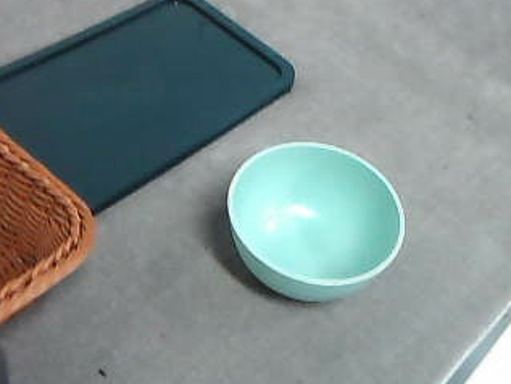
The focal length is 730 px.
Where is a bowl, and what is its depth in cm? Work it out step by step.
Position in the image: (315, 221)
Edge pixels: (240, 259), (384, 176)
Size in pixels = √((384 - 240)² + (259 - 176)²) = 166 px
Physical size ≈ 11.6 cm
Depth = focal length × physical size / size in pixels = 730 × 11.6 / 166 = 51.0 cm
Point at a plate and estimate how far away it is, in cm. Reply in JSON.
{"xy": [132, 89], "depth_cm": 60.8}
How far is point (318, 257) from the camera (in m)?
0.521
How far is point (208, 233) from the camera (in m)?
0.527
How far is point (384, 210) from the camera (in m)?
0.503
